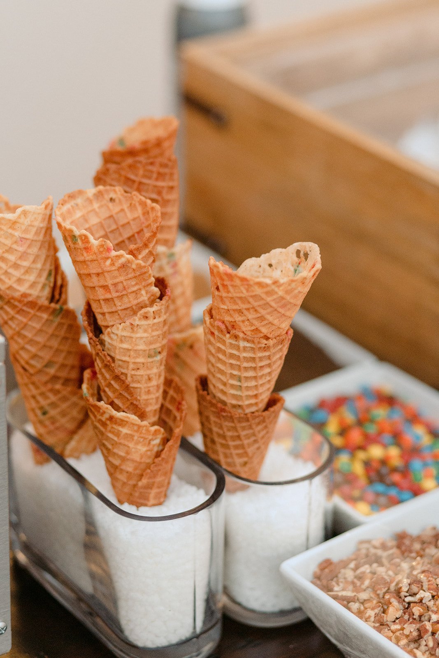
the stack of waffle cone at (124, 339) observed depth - 32 inches
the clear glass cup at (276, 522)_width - 3 inches
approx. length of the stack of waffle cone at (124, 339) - 8 inches
